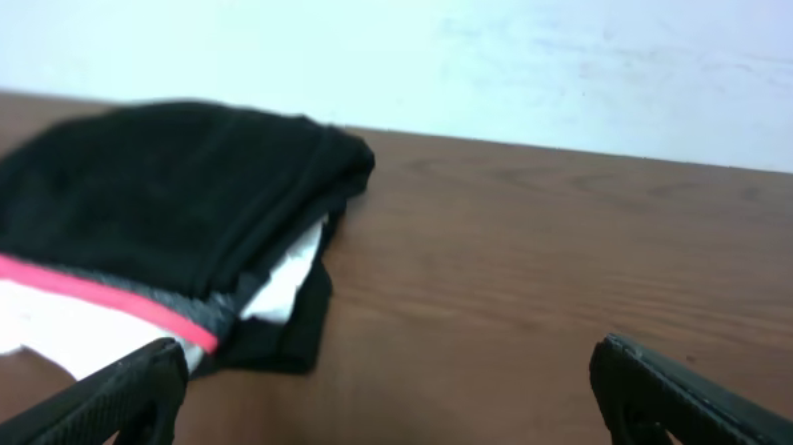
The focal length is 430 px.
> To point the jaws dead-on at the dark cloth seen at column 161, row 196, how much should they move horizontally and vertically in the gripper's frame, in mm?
The in-plane displacement from the gripper axis to the dark cloth seen at column 161, row 196 amounts to 137 millimetres left and 36 millimetres down.
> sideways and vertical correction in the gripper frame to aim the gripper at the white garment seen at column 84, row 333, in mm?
It's 163 millimetres left and 89 millimetres down in the gripper's frame.
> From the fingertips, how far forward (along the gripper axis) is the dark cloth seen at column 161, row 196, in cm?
Something like 16.2 centimetres.
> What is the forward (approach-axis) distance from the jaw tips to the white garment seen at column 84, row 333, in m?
Approximately 0.103 metres.
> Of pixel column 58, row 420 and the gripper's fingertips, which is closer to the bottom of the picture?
Pixel column 58, row 420 is nearer the bottom of the picture than the gripper's fingertips.
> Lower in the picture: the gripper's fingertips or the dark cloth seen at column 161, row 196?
In the picture, the gripper's fingertips appear lower than the dark cloth seen at column 161, row 196.
